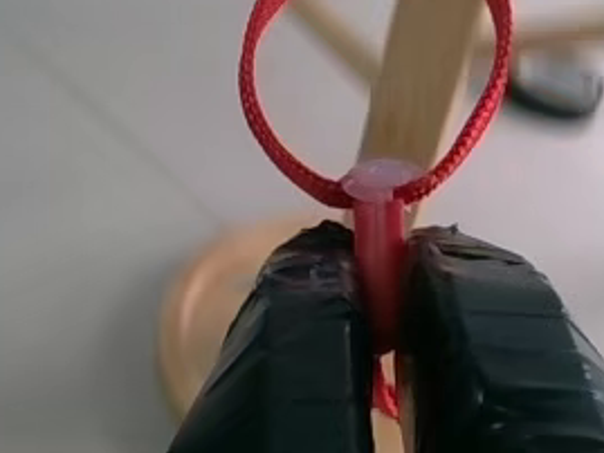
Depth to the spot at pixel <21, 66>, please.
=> about 414 millimetres
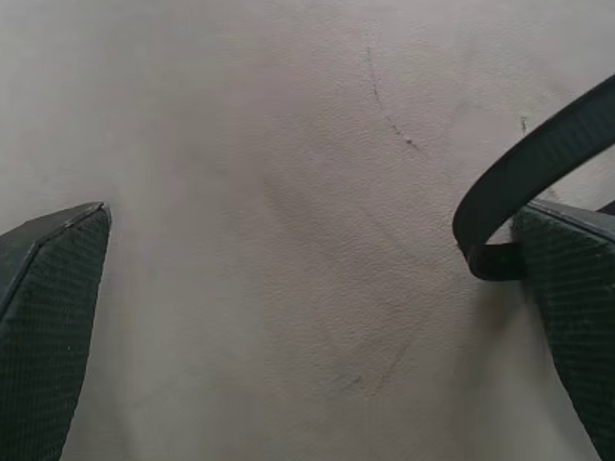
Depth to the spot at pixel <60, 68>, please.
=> about 116 millimetres
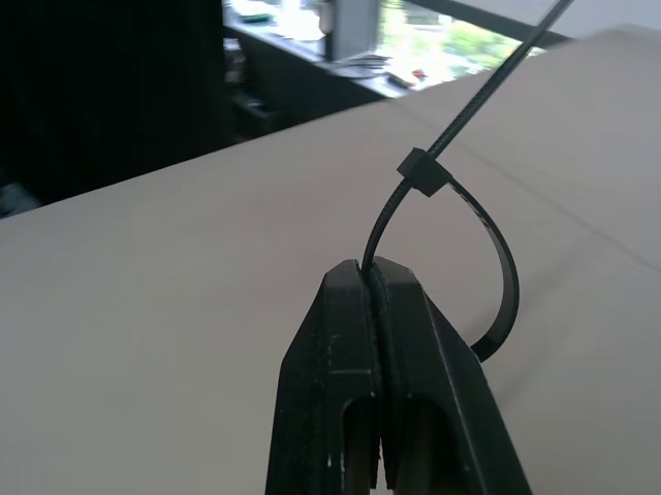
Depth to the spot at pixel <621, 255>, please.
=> about 235 millimetres
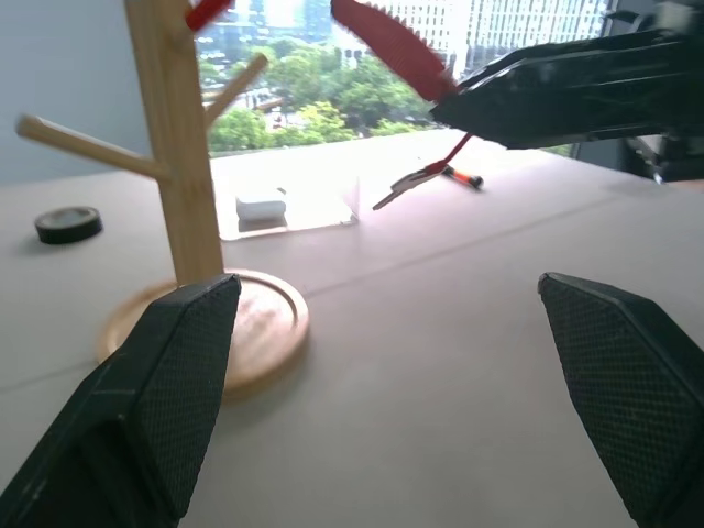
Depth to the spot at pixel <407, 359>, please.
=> about 285 millimetres
